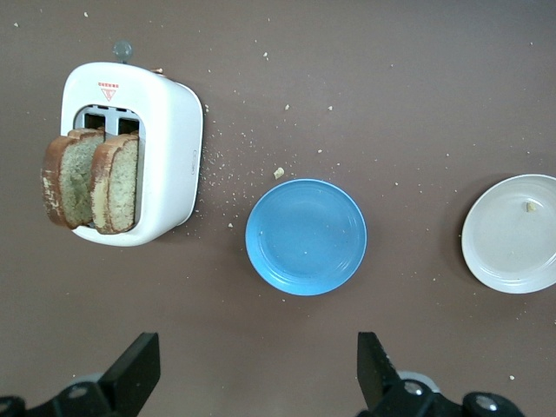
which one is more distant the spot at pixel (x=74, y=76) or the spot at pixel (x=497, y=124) The spot at pixel (x=497, y=124)
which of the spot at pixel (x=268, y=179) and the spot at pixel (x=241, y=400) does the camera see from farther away The spot at pixel (x=241, y=400)
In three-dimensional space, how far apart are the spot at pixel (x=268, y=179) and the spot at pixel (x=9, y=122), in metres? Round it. 0.45 meters
